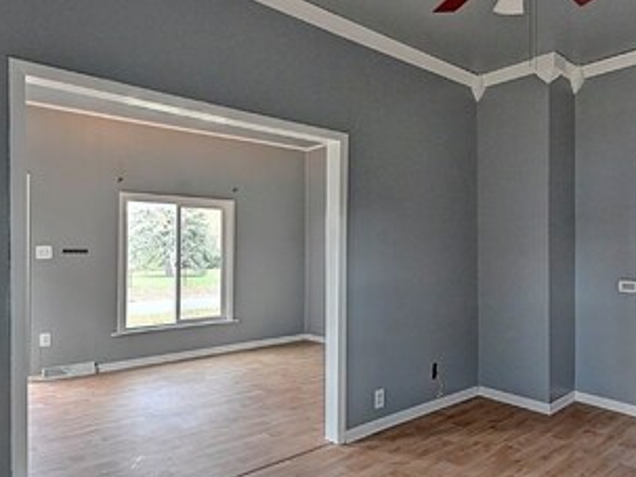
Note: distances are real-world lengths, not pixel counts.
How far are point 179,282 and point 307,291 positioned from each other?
1.92 m

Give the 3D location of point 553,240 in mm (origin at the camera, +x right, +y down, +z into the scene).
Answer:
(1989, 19, 3873)

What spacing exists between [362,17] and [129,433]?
3.44 meters

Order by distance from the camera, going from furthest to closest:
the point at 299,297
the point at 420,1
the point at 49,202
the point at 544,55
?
the point at 299,297 → the point at 49,202 → the point at 544,55 → the point at 420,1

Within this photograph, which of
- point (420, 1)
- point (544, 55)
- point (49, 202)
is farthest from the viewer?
point (49, 202)

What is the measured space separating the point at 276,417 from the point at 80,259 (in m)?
3.24

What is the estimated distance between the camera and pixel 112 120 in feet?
20.5

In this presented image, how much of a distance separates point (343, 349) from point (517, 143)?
231 cm

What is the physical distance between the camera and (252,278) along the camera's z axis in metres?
7.28

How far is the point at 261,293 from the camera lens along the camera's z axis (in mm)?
7335

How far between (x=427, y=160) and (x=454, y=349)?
165 centimetres

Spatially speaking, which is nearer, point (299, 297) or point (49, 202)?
point (49, 202)

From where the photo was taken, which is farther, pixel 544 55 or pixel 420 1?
pixel 544 55

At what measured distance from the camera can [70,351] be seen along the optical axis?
5.93 metres

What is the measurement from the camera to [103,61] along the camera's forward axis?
2.65 metres

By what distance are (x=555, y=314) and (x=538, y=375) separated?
0.53 meters

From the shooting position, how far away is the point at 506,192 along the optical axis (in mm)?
4170

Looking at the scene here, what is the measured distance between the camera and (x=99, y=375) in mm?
5915

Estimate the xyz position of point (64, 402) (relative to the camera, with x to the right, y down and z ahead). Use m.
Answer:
(-2.18, 1.47, 4.84)

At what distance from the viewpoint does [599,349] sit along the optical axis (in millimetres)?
3861

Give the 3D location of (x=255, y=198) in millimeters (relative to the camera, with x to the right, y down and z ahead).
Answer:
(-795, -560, 7331)

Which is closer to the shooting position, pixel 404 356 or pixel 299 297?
pixel 404 356

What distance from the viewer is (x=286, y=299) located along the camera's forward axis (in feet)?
24.8
